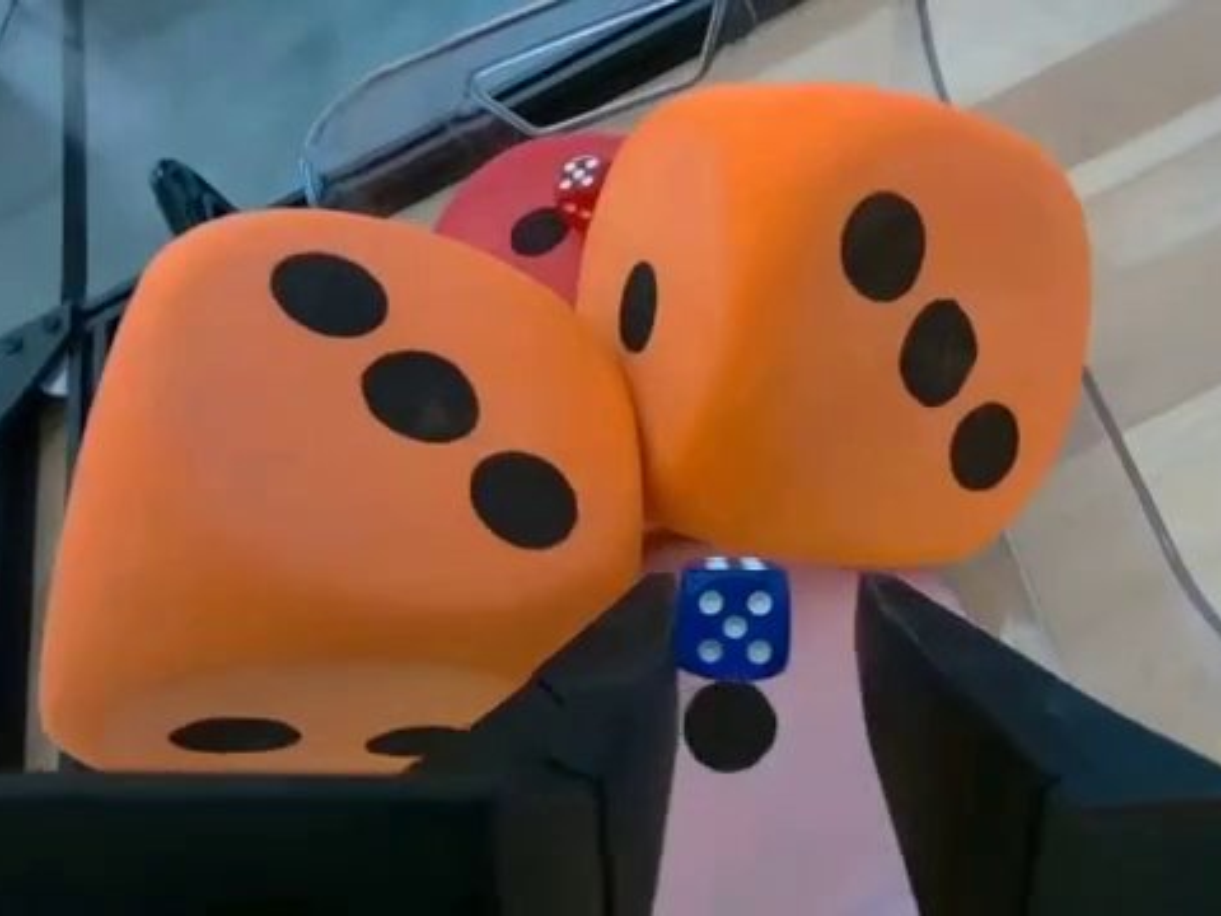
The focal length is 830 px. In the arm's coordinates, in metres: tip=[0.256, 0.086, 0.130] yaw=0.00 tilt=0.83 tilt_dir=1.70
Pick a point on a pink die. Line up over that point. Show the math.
Pink die: pixel (789, 790)
Spot straight below the gripper: (758, 609)
Error right in the picture ≈ 0.002 m
Error up in the picture ≈ -0.019 m
Picture right, in the arm's axes = (cos(yaw), sin(yaw)) = (cos(0.00), sin(0.00)) = (1.000, 0.000)
Picture up, in the arm's axes = (-sin(yaw), cos(yaw)) = (0.000, 1.000)
Move = error right * picture right + error up * picture up = 0.002 * (1.000, 0.000) + (-0.019) * (0.000, 1.000) = (0.002, -0.019) m
New position = tip + move = (0.256, 0.086) + (0.002, -0.019) = (0.258, 0.067) m
Distance to move = sqrt(0.002^2 + (-0.019)^2) = 0.019 m
Lined up before moving (within 0.02 m)? 0.019 < 0.02, so yes
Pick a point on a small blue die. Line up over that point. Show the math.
Small blue die: pixel (736, 619)
Spot straight below the gripper: (758, 609)
Error right in the picture ≈ -0.002 m
Error up in the picture ≈ -0.003 m
Picture right, in the arm's axes = (cos(yaw), sin(yaw)) = (cos(0.00), sin(0.00)) = (1.000, 0.000)
Picture up, in the arm's axes = (-sin(yaw), cos(yaw)) = (0.000, 1.000)
Move = error right * picture right + error up * picture up = -0.002 * (1.000, 0.000) + (-0.003) * (0.000, 1.000) = (-0.002, -0.003) m
New position = tip + move = (0.256, 0.086) + (-0.002, -0.003) = (0.254, 0.083) m
Distance to move = sqrt((-0.002)^2 + (-0.003)^2) = 0.004 m
Lined up before moving (within 0.02 m)? 0.004 < 0.02, so yes
